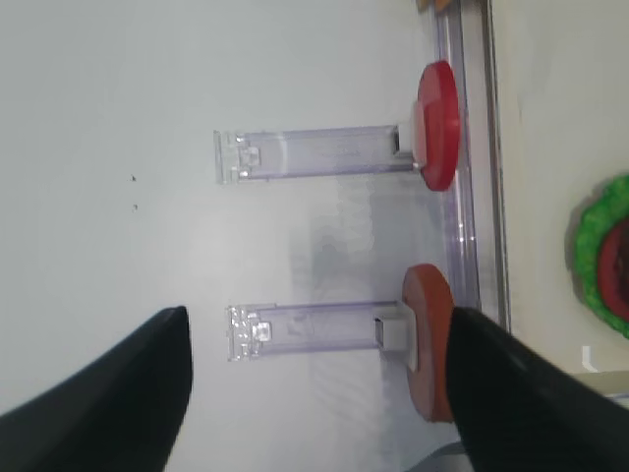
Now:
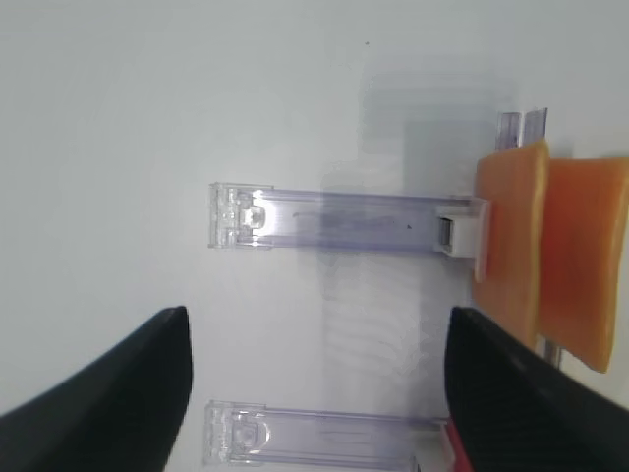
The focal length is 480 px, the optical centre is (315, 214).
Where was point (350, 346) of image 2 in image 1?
[331, 71]
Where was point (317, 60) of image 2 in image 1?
out of view
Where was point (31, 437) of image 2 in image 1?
on the gripper
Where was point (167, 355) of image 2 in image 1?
on the gripper
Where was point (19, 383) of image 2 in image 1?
[49, 135]
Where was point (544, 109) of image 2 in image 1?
out of view
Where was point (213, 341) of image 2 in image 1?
[217, 79]
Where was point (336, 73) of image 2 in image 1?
out of view
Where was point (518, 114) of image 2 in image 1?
out of view
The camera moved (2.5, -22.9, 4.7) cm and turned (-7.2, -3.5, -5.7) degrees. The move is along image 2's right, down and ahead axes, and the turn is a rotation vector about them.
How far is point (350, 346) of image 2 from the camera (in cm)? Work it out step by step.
Match in image 1: (331, 71)
Lens distortion: small
Corrected for the turn = (331, 71) rotated by (7.2, 3.5, 5.7) degrees = (380, 6)
Shift in y = 6 - 346 = -340 px
Pixels from centre = 6 - 214 = -208 px
Depth = (focal length · move down - pixels from centre · move ahead) / shift = (480 · (-22.9) - (-208) · 4.7) / (-340) = (-10992 - (-977.6)) / (-340) = -10014.4 / (-340) = 29.5 cm
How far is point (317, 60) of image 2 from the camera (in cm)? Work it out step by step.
Match in image 1: out of view, so can't triangulate
Depth ≈ 28.0 cm
